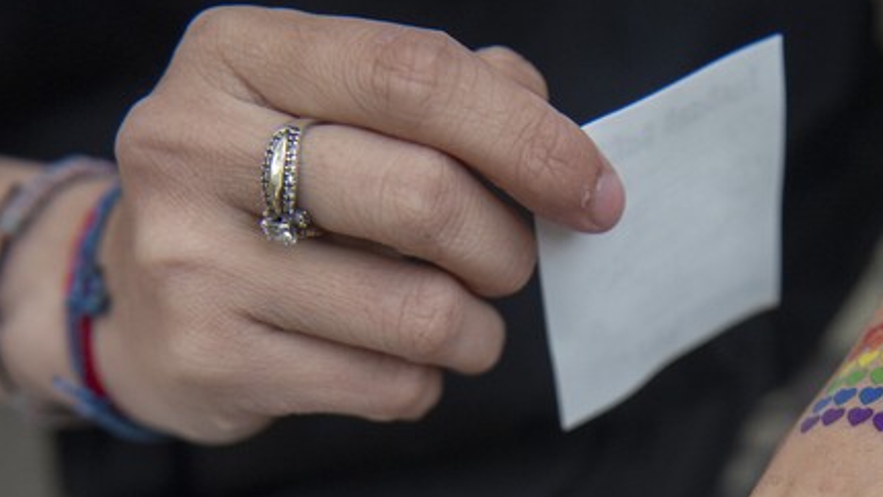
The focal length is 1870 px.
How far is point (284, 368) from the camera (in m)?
0.347
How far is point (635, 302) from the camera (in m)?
0.364
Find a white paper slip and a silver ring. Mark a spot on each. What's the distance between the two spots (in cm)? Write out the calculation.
White paper slip: pixel (670, 233), depth: about 35.8 cm
Silver ring: pixel (284, 189), depth: about 32.2 cm
Difference in the image plane: about 6.9 cm
Depth difference = 35.8 - 32.2 = 3.6 cm
Distance = sqrt(difference in the image plane^2 + depth difference^2) = sqrt(6.9^2 + 3.6^2) = 7.8 cm
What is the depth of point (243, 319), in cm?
34.2
